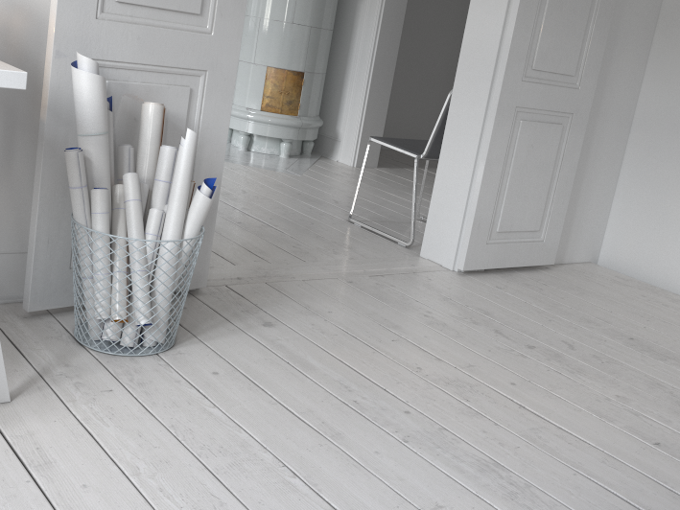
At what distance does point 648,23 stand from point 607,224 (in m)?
1.05

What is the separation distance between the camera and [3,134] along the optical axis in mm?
2434

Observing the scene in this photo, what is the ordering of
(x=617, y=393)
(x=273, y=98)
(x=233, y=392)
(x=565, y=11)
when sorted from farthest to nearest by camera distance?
(x=273, y=98) > (x=565, y=11) > (x=617, y=393) > (x=233, y=392)

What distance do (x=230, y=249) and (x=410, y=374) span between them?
1.25 meters

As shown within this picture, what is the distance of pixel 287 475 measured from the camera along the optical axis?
1.91 metres

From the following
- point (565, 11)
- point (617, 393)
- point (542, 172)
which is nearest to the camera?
point (617, 393)

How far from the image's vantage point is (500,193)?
380cm

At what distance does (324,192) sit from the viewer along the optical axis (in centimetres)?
515

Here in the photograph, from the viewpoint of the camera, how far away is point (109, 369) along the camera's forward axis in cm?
227

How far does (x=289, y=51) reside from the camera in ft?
19.2

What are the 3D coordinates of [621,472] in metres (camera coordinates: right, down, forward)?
(0.72, 0.56, 2.21)

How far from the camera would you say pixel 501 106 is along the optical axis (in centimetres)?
362

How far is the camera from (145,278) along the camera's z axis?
7.78ft

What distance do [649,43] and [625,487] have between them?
2.83 m

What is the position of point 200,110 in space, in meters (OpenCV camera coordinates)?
(-0.45, -0.47, 2.73)

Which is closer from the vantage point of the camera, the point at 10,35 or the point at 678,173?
the point at 10,35

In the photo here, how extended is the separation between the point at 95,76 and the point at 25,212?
1.74ft

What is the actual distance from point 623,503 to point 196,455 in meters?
1.02

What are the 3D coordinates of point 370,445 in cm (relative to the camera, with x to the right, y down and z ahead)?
(8, 47, 211)

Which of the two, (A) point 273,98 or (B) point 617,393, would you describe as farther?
(A) point 273,98

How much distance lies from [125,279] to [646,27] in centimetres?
306

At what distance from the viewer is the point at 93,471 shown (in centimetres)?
179
